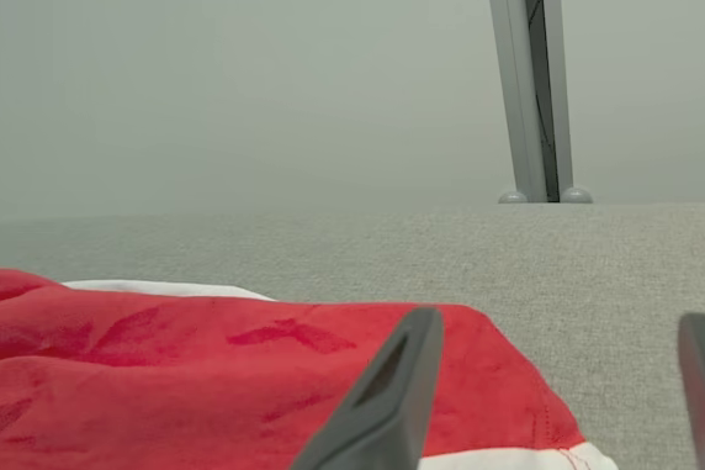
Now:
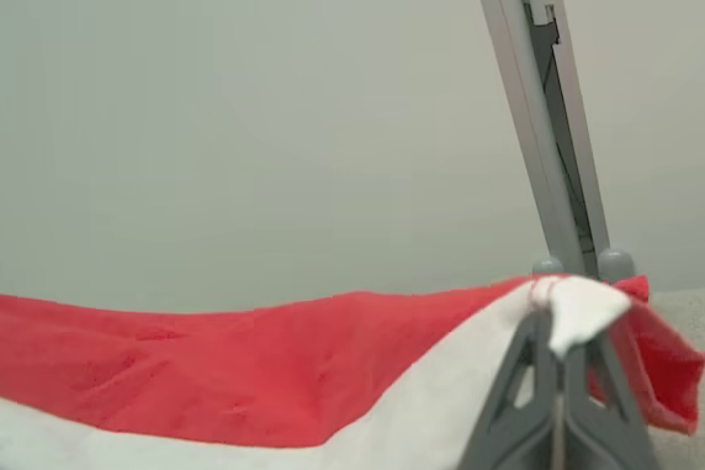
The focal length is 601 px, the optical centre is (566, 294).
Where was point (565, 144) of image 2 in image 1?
[543, 84]
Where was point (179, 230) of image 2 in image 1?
[153, 126]
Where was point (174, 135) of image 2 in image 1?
[161, 28]
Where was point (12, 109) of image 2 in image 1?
out of view
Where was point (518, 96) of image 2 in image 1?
[505, 31]
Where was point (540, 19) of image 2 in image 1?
out of view
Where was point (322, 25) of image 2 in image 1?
out of view
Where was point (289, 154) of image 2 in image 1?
[275, 62]
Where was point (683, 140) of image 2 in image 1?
[652, 91]
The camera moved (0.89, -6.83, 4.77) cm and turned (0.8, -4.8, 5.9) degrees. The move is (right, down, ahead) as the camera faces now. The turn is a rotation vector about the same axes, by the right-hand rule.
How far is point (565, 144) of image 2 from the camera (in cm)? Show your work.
In image 1: (543, 84)
Lens distortion: small
Without the rotation = (543, 84) rotated by (-0.8, 4.8, -5.9) degrees = (572, 94)
Shift in y = 94 - 144 = -50 px
Pixels from centre = 94 - 294 = -200 px
Depth = (focal length * move down - pixels from centre * move ahead) / shift = (601 * (-6.83) - (-200) * 4.77) / (-50) = (-4104.83 - (-954)) / (-50) = -3150.83 / (-50) = 63.0 cm
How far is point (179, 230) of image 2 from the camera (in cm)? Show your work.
In image 1: (153, 126)
Lens distortion: too large to triangulate
Estimated depth ~ 74.3 cm
